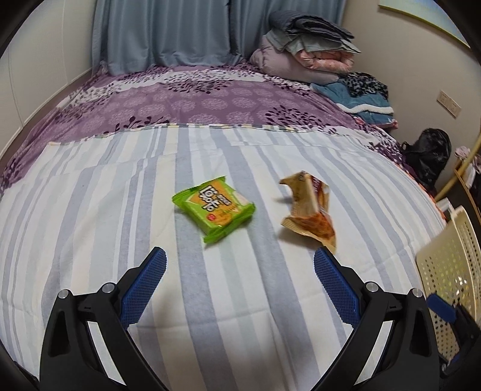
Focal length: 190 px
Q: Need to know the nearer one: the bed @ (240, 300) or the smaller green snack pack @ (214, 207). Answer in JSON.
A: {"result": "bed"}
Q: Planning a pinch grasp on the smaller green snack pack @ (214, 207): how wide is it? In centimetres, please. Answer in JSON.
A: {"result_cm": 6.0}
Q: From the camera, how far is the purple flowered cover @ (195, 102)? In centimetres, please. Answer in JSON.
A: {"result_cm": 59.8}
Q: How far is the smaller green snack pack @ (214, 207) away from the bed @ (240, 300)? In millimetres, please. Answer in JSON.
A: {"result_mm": 101}
